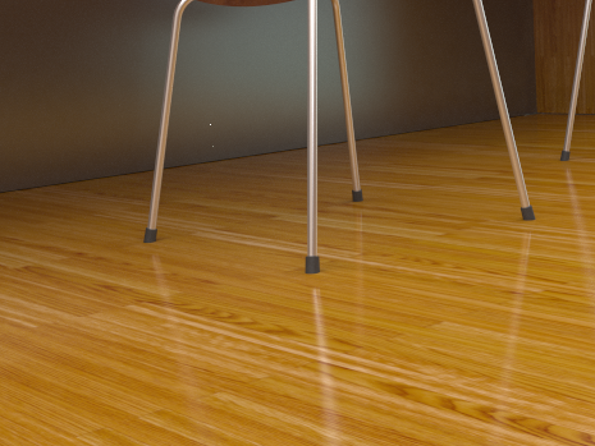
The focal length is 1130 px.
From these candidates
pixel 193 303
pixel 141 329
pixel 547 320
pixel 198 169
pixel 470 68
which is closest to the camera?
pixel 547 320

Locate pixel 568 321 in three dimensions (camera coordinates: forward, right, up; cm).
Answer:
(107, 26, -9)

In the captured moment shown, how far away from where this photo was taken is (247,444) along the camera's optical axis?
0.81 metres

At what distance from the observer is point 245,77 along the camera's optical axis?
265cm

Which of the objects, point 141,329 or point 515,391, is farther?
point 141,329

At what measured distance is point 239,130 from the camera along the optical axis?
2656 millimetres

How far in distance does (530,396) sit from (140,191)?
55.9 inches

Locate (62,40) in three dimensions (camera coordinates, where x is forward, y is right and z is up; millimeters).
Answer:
(2345, -486, 378)

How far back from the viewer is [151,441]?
2.73 feet

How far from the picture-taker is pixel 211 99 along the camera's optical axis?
8.52 ft

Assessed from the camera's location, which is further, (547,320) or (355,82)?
(355,82)

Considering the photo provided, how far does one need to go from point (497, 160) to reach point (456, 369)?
1416mm

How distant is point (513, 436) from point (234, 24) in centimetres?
195

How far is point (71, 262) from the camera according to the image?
152 centimetres

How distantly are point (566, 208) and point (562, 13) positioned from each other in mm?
1686

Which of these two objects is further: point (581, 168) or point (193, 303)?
point (581, 168)

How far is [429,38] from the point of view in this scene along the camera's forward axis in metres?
3.03

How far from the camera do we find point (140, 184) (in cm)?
229

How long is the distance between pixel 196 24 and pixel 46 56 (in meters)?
0.38

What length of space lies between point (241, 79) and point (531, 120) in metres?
0.93

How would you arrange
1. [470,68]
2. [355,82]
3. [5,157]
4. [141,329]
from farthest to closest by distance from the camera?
[470,68]
[355,82]
[5,157]
[141,329]

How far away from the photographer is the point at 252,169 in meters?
2.43

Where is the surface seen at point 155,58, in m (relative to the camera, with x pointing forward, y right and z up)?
(2.49, -0.31, 0.36)
